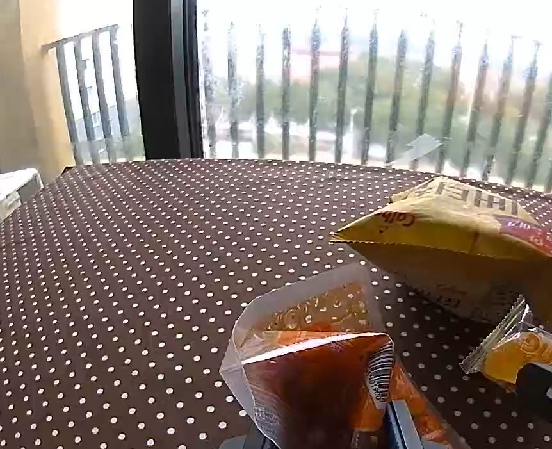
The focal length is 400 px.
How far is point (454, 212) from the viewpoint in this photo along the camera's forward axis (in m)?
0.193

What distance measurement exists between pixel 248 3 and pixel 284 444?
60.8cm

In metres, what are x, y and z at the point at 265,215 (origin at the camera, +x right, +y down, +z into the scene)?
(-0.009, -0.008, 0.344)

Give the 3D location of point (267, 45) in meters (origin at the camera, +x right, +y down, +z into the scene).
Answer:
(-0.021, -0.280, 0.574)

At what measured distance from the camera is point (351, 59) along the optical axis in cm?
56.2

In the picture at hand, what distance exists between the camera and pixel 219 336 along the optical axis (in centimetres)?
21.9

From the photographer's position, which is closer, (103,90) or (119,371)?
(119,371)

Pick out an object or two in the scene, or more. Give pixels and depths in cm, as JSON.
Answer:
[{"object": "orange pouch", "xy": [322, 373], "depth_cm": 9.7}]

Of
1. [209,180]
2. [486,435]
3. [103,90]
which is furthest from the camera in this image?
[103,90]

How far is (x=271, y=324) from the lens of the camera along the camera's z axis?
4.72 inches

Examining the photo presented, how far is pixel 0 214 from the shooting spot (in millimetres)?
1202

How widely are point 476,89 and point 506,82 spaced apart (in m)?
0.052

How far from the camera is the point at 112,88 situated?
6.665ft

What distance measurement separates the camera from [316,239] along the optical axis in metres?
0.309

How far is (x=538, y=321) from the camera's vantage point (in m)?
0.175

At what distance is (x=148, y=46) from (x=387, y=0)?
34.9cm

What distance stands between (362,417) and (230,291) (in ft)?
0.558
